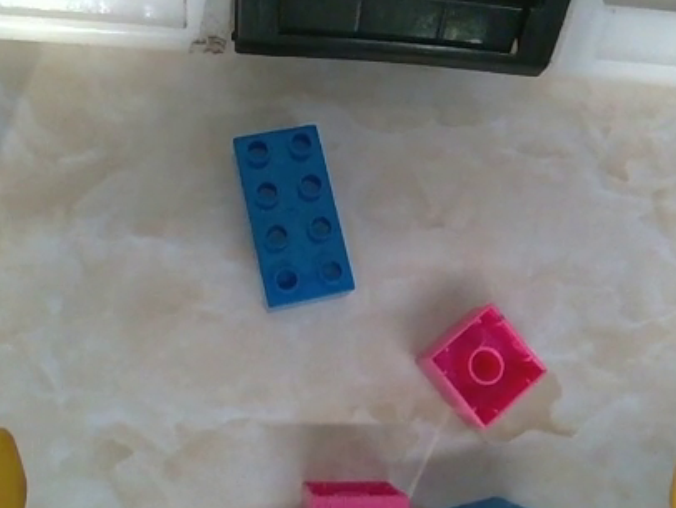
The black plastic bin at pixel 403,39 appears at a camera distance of 240 mm.
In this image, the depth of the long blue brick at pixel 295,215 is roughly 236 mm.
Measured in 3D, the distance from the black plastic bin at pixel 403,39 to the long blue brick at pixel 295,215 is 77 mm.
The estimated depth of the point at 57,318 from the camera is 235 mm.
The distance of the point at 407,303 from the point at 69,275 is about 126 mm.
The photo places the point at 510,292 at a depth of 262 mm.
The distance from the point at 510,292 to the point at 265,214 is 103 mm.
